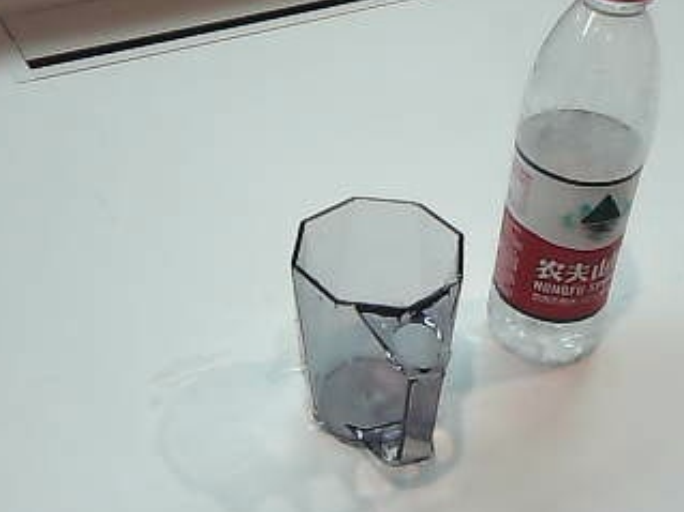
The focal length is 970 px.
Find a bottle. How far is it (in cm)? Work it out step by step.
Position in the image: (588, 110)
Opposite edges: (515, 138), (644, 161)
Size in the image = √((644 - 515)² + (161 - 138)²) = 131 px
Real size ≈ 6.2 cm
Depth = focal length × real size / size in the image = 970 × 6.2 / 131 = 45.9 cm
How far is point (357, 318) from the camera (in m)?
0.42
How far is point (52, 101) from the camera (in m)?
0.71
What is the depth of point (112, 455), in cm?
47.4
